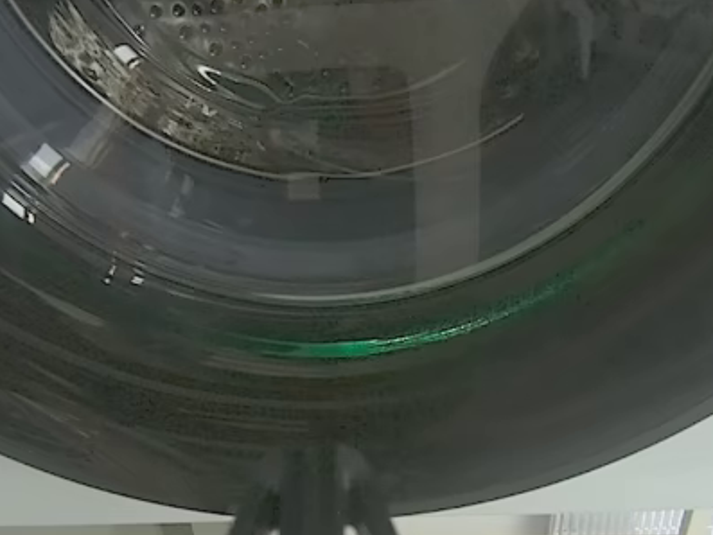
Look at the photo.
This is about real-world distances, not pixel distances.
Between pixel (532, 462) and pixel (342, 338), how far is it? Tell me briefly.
approx 9.2 cm
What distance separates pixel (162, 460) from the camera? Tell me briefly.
That's 36.3 cm.
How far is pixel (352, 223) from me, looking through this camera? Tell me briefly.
Maybe 36.5 cm.
